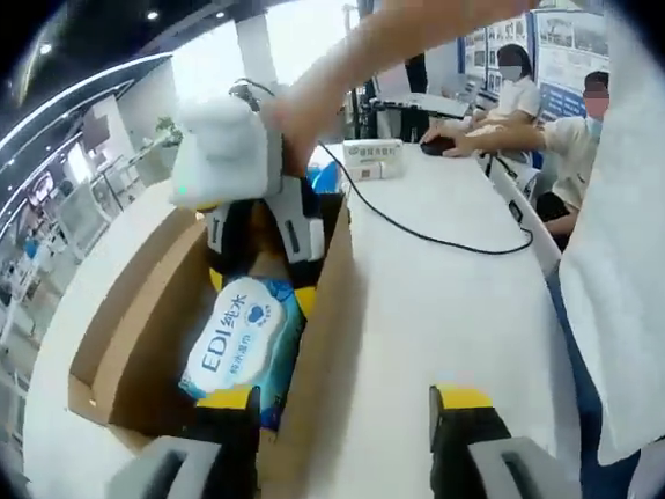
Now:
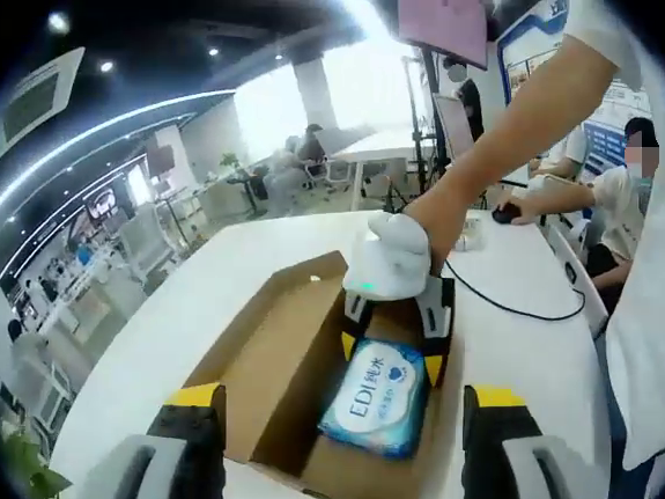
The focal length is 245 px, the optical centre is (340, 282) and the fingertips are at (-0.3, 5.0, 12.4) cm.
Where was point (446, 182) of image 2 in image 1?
[315, 71]
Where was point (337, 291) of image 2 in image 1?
[207, 224]
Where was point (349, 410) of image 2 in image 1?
[202, 363]
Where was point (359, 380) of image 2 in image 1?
[215, 325]
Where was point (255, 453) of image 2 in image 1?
[113, 414]
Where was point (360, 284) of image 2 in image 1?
[177, 194]
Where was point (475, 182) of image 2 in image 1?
[352, 71]
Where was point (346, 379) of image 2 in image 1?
[206, 326]
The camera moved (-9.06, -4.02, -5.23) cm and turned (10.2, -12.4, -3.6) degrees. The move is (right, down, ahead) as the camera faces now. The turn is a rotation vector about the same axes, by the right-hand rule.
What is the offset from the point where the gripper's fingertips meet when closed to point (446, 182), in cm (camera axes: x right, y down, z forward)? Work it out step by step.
In image 1: (315, 71)
Lens distortion: too large to triangulate
Depth ≈ 22.0 cm
Right of the camera ≈ 11.0 cm
Down from the camera ≈ -10.3 cm
Offset = (right, down, depth) - fingertips = (11.0, -10.3, 22.0) - (-0.3, 5.0, 12.4) = (11.3, -15.3, 9.6) cm
Would closing now pinch that exact spot? no
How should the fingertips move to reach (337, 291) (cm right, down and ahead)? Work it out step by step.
In image 1: (207, 224)
Lens distortion: too large to triangulate
Depth ≈ 34.3 cm
Right of the camera ≈ -0.4 cm
Down from the camera ≈ 1.1 cm
Offset = (right, down, depth) - fingertips = (-0.4, 1.1, 34.3) - (-0.3, 5.0, 12.4) = (-0.1, -3.9, 21.9) cm
Would closing now pinch that exact spot? no
